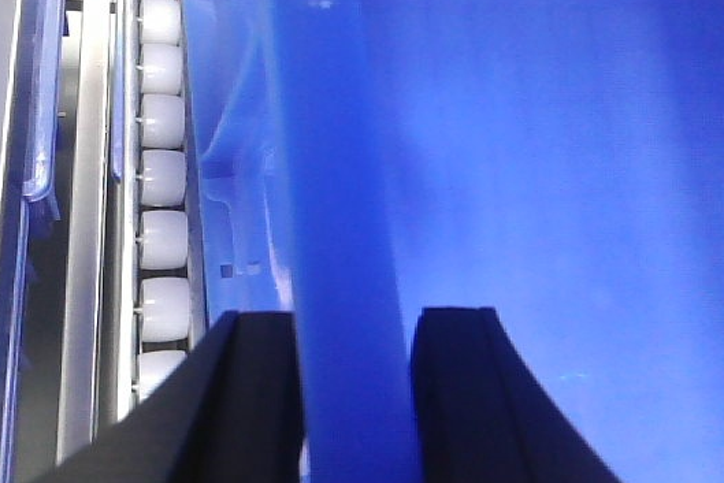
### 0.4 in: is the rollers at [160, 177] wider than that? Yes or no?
yes

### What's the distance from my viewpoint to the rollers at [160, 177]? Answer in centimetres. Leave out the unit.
34.6

